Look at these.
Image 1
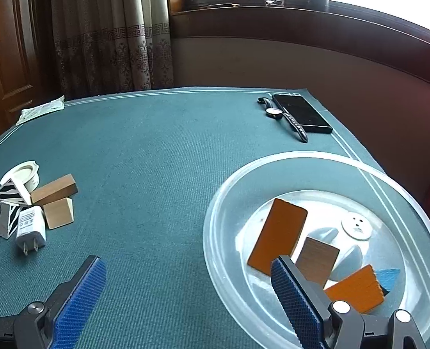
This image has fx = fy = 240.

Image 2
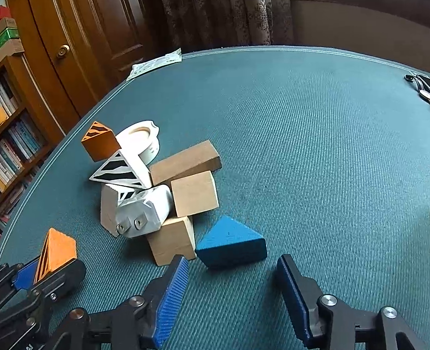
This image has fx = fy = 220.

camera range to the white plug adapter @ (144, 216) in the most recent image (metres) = 0.125
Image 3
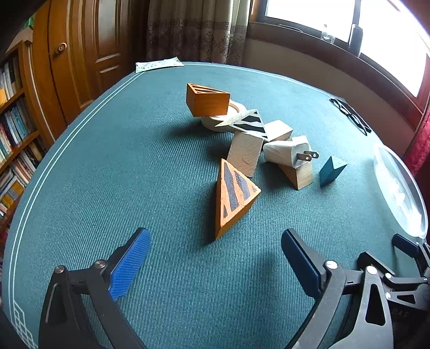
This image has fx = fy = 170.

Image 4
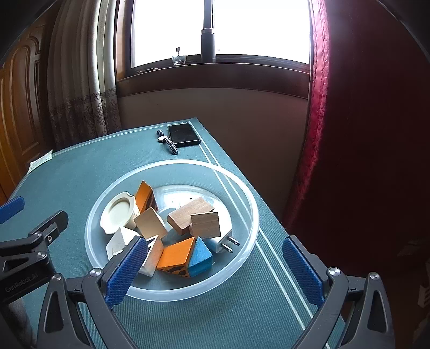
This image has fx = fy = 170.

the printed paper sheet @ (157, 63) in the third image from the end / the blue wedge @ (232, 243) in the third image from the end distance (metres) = 0.520
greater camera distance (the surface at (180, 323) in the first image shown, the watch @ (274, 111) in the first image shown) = watch @ (274, 111) in the first image shown
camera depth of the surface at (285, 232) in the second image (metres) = 0.131
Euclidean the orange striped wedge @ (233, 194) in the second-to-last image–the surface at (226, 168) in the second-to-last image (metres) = 0.024
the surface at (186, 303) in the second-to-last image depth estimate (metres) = 0.088
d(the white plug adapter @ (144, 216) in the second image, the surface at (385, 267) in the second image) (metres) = 0.156
